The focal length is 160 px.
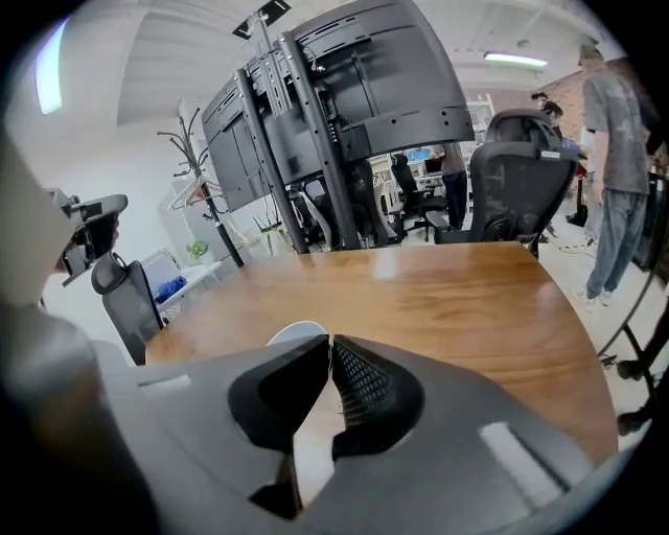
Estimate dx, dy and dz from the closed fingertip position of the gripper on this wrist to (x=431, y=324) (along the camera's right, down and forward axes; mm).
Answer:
(138, 32, 79)

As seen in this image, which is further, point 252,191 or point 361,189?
point 361,189

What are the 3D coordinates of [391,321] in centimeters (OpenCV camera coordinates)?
(8.3, 8.7, 21.4)

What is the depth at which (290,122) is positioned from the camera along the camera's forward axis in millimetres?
434

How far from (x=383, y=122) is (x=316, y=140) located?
205 millimetres

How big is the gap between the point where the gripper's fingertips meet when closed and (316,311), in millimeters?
180

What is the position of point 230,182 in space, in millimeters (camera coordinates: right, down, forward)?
(-557, -428, 702)

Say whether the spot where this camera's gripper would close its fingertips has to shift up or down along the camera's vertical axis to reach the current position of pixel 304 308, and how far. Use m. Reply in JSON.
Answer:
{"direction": "down", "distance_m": 0.038}

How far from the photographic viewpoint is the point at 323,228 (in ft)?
4.253

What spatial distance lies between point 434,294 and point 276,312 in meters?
0.299

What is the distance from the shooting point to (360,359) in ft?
0.257

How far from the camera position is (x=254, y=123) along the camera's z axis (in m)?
0.383

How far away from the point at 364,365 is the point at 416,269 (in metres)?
0.270

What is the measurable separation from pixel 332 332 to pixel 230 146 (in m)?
0.929

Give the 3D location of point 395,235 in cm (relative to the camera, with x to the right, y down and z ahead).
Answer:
(43.2, -18.7, 106.0)

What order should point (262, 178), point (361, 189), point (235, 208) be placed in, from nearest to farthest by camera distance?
point (262, 178)
point (235, 208)
point (361, 189)

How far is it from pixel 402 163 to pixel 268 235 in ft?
6.748

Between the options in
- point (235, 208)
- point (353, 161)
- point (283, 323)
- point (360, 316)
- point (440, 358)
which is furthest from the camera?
point (235, 208)

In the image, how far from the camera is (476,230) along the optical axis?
48.5cm

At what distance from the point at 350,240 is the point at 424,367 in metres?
0.445

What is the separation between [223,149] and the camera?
61.9cm

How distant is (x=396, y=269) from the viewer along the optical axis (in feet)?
1.046

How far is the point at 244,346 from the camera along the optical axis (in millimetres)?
246

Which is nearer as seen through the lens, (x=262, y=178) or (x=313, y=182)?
(x=262, y=178)

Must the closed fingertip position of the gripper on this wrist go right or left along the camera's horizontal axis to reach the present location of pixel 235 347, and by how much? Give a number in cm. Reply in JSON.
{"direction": "left", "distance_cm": 17.9}

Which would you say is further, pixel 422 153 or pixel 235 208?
pixel 422 153

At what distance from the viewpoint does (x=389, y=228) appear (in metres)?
1.044
